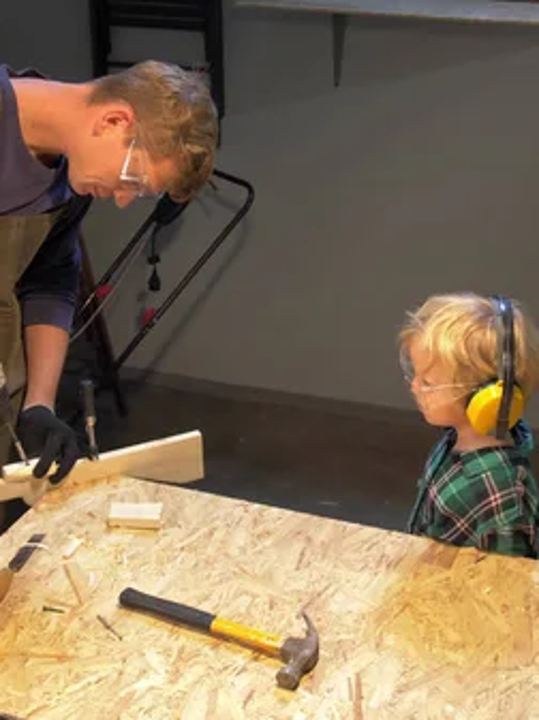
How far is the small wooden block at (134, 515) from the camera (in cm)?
189.1
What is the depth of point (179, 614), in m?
1.573
